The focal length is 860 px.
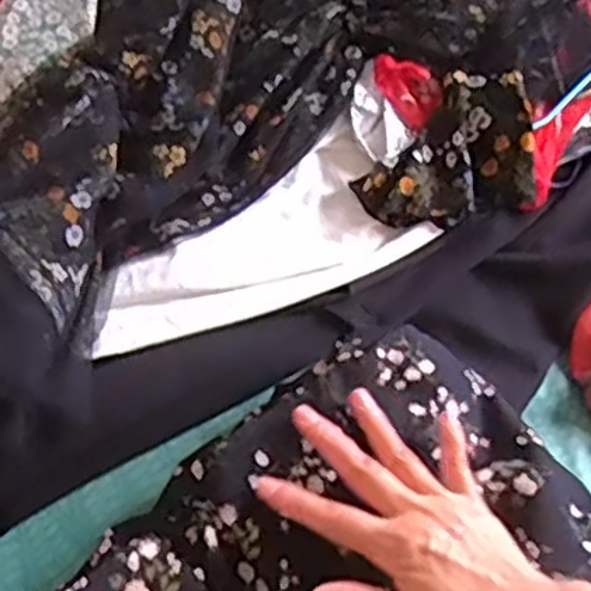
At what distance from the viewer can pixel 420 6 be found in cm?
75.6

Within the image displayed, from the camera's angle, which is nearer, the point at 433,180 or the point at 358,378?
the point at 358,378

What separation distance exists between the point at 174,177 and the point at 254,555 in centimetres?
29.9

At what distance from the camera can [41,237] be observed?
1.882 feet

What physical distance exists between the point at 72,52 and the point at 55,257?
0.600 feet

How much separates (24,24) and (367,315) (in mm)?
365

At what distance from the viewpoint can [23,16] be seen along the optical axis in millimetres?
691

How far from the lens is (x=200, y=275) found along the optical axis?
64.9 cm

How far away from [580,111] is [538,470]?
1.145 ft

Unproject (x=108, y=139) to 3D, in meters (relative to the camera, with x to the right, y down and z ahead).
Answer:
(-0.143, -0.119, 0.645)

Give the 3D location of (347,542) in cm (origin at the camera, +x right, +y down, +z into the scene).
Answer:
(2.8, 13.6, 48.6)

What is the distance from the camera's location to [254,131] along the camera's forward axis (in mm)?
696

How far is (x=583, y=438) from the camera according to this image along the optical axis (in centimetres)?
63.0

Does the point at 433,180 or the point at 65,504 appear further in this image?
the point at 433,180

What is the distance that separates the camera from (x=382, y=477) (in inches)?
19.84

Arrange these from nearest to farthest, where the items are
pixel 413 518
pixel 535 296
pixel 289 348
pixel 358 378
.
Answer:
pixel 413 518 < pixel 358 378 < pixel 289 348 < pixel 535 296

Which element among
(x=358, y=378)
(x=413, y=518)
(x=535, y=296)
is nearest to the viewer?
(x=413, y=518)

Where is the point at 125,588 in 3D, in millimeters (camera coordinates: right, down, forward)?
(-94, 161, 476)

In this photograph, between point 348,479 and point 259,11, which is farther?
point 259,11

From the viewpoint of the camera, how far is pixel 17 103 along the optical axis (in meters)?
0.640

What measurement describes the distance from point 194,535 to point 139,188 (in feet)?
0.891

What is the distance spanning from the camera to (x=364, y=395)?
540 millimetres

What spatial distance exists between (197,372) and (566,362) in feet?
0.954
